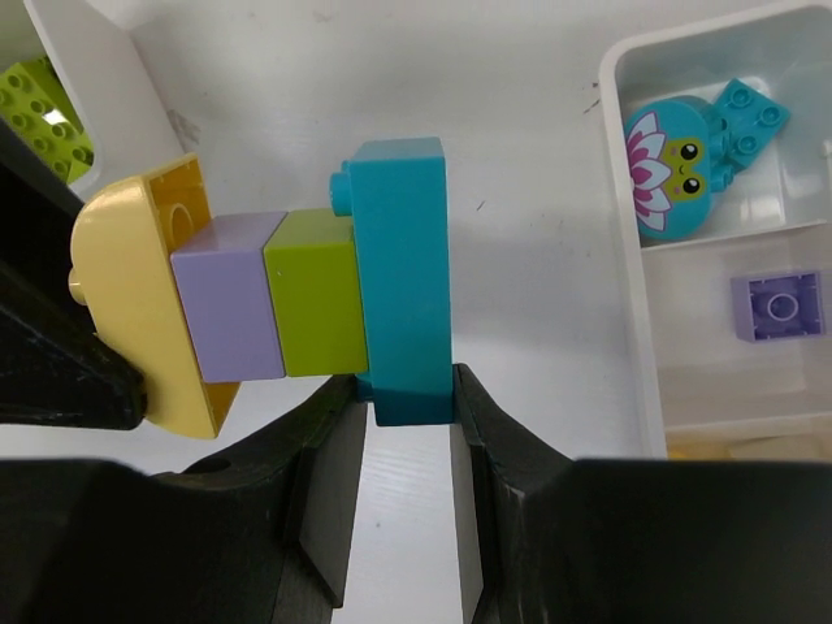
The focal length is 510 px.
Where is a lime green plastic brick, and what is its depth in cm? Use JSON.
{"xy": [310, 252], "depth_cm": 10.7}
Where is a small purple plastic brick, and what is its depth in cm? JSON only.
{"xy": [778, 306], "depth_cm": 24.4}
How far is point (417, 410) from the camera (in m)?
0.123
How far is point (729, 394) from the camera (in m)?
0.272
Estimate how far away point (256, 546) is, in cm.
5.6
